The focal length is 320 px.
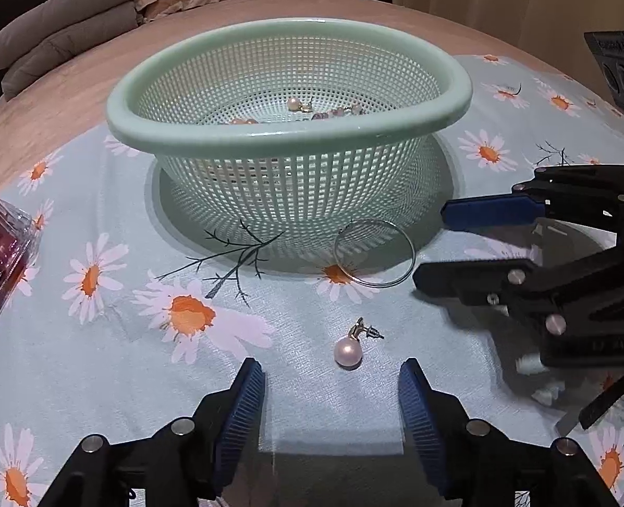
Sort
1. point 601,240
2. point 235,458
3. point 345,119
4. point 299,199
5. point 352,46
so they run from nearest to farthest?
point 235,458 → point 345,119 → point 299,199 → point 601,240 → point 352,46

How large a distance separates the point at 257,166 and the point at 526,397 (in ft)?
0.502

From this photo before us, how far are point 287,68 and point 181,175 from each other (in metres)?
0.167

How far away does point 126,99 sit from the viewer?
0.453 ft

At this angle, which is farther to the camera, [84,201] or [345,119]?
[84,201]

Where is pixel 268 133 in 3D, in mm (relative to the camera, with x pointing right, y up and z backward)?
(-14, 39, -98)

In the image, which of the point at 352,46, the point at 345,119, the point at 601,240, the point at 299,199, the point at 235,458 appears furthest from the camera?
the point at 352,46

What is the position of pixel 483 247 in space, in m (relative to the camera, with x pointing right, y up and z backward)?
(0.097, 0.005, -0.164)

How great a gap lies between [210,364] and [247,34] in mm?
246

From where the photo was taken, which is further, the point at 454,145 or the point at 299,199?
the point at 454,145

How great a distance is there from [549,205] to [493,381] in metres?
0.095

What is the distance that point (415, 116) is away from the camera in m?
0.107

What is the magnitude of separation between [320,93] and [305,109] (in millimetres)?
23

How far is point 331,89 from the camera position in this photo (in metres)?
0.253

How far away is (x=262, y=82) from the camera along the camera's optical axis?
0.817 ft

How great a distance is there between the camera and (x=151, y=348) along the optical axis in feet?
0.424

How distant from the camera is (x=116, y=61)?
47.3 centimetres

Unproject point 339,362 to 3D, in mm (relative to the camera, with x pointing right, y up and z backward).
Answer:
(11, -45, -128)

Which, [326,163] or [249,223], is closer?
[326,163]

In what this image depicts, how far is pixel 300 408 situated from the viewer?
0.116 metres

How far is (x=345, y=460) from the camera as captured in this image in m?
0.103

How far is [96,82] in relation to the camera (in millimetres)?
396

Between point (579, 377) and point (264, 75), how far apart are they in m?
0.311
